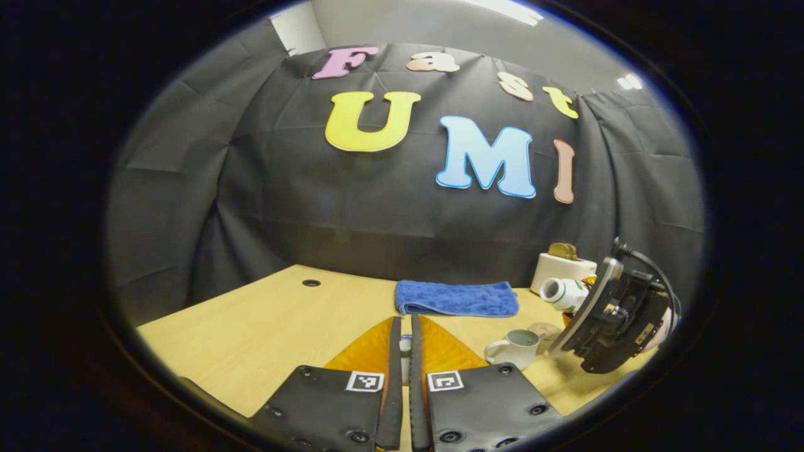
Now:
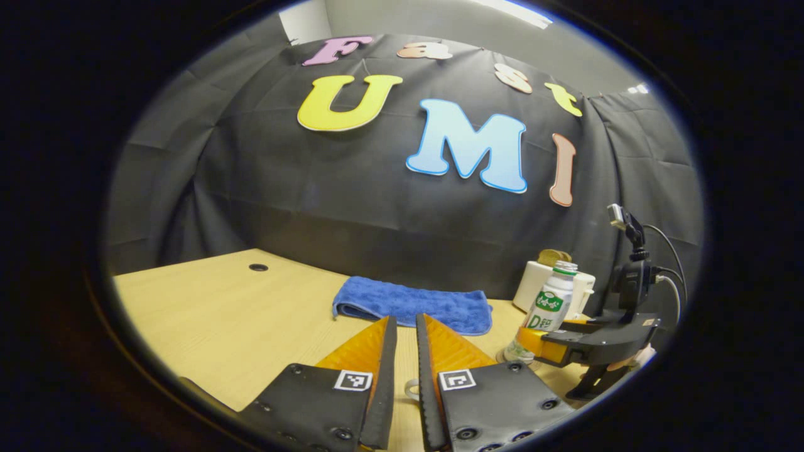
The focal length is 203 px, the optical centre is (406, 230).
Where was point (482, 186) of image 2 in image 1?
[500, 195]
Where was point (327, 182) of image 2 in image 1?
[366, 200]
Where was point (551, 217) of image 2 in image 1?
[557, 214]
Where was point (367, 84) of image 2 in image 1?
[388, 102]
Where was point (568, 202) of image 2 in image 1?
[570, 199]
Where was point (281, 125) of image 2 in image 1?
[308, 145]
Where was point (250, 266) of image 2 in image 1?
[303, 283]
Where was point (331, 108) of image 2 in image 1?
[359, 127]
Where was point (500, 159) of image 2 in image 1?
[513, 169]
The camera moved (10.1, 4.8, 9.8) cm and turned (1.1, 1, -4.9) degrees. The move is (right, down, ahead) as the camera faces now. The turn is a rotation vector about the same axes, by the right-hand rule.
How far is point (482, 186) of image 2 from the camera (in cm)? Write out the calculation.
Match in image 1: (500, 195)
Lens distortion: too large to triangulate
Depth ≈ 56.5 cm
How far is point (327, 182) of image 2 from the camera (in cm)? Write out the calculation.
Match in image 1: (366, 200)
Lens distortion: too large to triangulate
Depth ≈ 55.9 cm
